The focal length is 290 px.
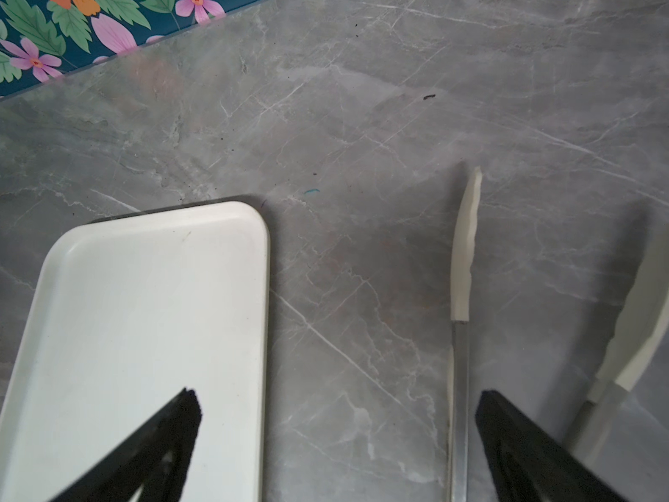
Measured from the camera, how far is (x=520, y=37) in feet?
0.733

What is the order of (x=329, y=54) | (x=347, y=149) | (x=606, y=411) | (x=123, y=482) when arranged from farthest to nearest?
1. (x=329, y=54)
2. (x=347, y=149)
3. (x=606, y=411)
4. (x=123, y=482)

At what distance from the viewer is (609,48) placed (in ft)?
0.668

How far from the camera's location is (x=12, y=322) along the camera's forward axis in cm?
27.0

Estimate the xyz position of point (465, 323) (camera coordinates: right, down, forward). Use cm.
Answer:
(8.2, 4.2, 17.8)

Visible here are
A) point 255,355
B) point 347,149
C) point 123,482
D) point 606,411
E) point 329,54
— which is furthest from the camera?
point 329,54

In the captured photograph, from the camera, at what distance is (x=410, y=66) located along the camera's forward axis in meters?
0.241

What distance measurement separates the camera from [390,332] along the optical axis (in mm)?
188

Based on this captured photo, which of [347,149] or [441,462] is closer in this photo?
[441,462]

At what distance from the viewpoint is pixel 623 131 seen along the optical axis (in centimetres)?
18.6

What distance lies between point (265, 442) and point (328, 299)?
9.5cm

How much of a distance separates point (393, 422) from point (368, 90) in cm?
23.8

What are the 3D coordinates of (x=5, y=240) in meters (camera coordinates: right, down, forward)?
(-0.347, -0.010, 0.303)

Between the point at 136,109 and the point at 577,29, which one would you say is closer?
the point at 577,29

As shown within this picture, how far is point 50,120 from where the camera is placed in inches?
13.53

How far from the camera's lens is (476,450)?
16.1 cm

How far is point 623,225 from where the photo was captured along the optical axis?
0.565 feet

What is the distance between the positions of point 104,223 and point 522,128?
0.353 metres

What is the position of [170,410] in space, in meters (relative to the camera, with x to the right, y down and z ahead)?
(-0.046, 0.042, 0.082)

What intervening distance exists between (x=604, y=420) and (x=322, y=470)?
0.154 m

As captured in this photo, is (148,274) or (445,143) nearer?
(445,143)

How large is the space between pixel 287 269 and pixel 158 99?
0.812ft

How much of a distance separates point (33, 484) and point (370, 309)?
0.910 feet
